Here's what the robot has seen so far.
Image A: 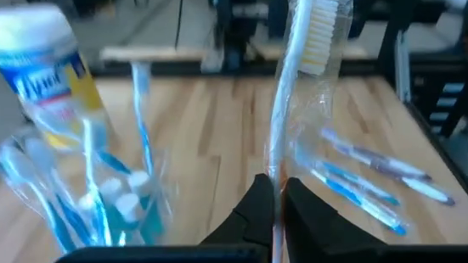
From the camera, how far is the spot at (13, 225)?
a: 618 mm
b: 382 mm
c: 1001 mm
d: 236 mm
b
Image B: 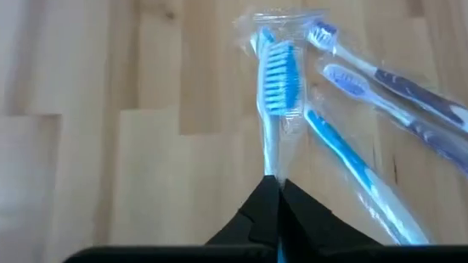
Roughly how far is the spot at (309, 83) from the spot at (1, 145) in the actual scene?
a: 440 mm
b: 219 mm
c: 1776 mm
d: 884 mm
b
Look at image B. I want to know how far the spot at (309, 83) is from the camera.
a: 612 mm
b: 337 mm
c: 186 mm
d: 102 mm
c
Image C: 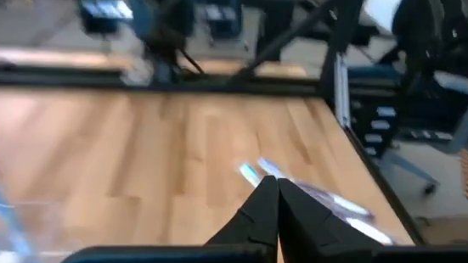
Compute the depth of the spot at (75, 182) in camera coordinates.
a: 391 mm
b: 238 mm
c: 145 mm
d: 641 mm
a
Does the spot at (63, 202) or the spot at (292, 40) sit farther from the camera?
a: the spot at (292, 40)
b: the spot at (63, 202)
a
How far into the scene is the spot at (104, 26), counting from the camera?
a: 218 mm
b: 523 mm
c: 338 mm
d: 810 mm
c
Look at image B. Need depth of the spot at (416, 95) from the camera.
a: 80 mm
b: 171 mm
b
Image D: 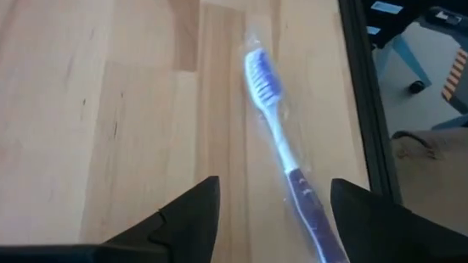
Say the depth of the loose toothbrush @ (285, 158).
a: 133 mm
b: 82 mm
a
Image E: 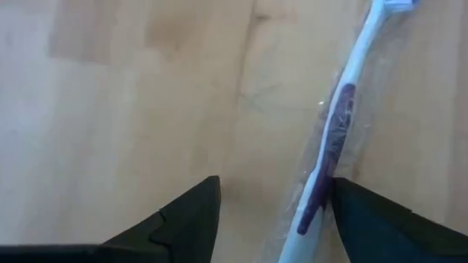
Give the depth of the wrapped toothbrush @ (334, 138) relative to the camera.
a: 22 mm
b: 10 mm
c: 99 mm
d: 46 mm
c
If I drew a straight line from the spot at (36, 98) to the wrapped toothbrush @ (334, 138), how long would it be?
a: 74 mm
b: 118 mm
b
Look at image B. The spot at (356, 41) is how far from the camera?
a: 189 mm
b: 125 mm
a
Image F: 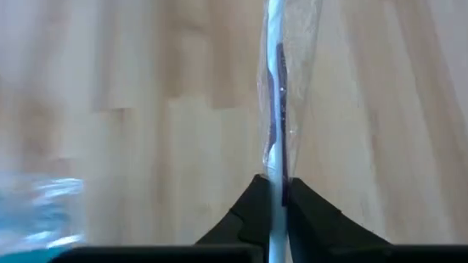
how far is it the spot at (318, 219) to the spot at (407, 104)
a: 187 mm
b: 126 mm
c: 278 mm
a
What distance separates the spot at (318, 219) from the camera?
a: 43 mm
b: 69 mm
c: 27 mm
b
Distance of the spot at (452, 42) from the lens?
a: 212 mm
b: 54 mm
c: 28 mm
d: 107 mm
a
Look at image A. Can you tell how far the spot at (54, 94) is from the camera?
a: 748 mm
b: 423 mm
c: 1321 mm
b
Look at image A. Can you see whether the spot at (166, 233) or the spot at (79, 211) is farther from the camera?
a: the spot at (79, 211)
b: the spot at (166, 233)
b
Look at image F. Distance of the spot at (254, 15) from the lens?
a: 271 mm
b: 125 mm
a
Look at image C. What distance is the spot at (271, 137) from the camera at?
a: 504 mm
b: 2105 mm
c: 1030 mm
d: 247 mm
a
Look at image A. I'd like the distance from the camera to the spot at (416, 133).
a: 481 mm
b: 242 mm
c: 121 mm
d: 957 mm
a
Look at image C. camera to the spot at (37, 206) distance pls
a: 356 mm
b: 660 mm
a
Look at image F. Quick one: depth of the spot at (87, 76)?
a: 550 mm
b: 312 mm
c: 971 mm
b
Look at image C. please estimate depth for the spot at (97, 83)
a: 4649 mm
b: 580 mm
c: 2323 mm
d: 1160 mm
b
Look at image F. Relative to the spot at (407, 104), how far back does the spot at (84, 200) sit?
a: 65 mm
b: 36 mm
a
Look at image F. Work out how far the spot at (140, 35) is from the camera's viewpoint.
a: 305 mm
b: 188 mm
a
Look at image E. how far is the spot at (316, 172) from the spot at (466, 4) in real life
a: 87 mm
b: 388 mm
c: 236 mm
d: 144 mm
a
